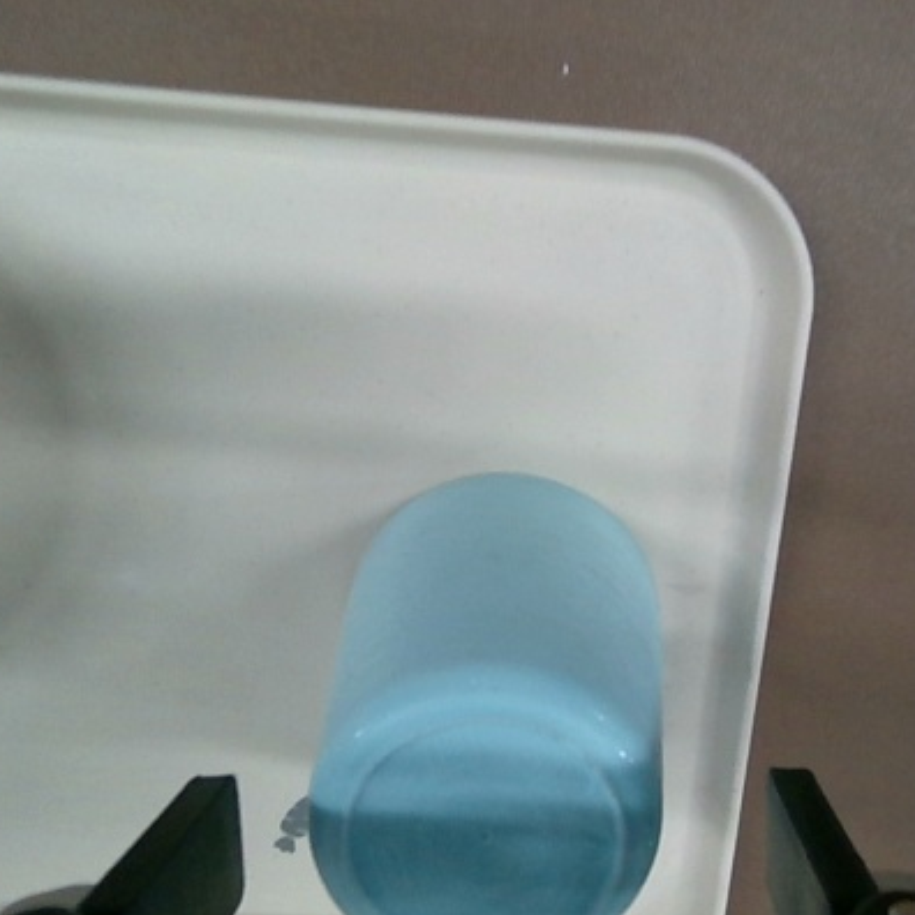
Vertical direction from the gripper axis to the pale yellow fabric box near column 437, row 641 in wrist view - No pale yellow fabric box in this image
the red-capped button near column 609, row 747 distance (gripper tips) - No red-capped button in this image
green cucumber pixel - No green cucumber in view
